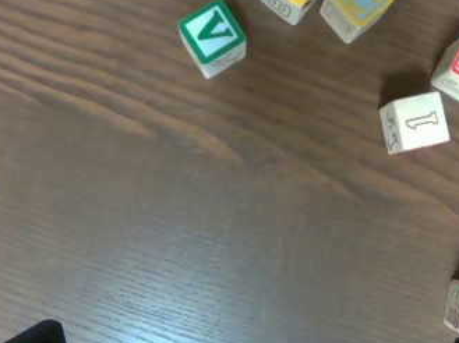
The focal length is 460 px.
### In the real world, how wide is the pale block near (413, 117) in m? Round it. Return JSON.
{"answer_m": 0.04}

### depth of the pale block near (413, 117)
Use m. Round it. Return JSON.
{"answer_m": 0.26}

